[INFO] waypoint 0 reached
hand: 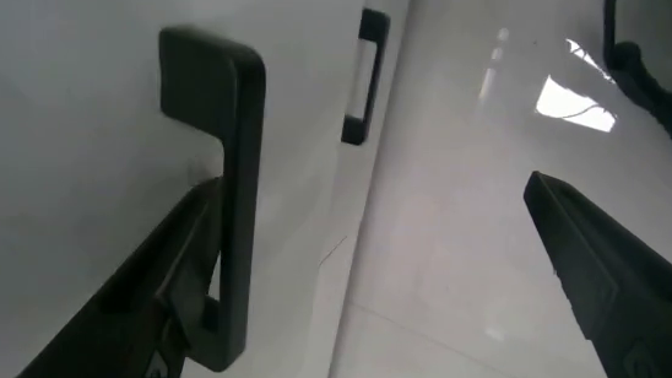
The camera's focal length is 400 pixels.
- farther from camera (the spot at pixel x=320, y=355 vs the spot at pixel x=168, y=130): The spot at pixel x=320, y=355
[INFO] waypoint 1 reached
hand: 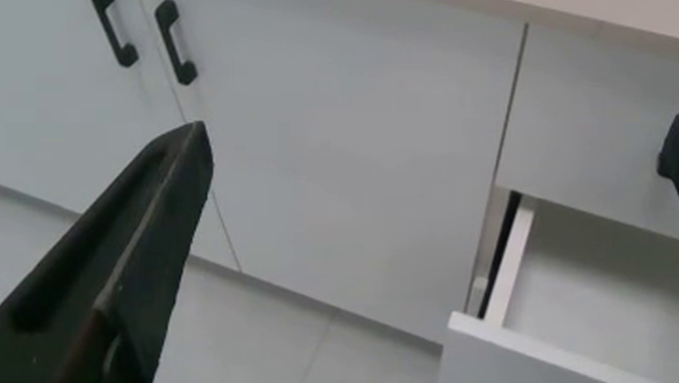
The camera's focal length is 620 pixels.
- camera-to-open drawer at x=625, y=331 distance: 70 cm
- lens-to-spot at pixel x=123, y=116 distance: 79 cm
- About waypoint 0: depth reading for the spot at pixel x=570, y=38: 39 cm
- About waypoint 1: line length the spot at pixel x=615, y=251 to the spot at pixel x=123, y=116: 65 cm
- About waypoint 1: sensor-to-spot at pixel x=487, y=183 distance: 62 cm
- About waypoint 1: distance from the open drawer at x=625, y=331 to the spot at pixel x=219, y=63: 55 cm
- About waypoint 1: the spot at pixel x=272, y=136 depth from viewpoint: 70 cm
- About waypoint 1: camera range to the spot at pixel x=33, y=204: 123 cm
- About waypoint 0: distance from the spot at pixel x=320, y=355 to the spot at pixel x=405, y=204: 22 cm
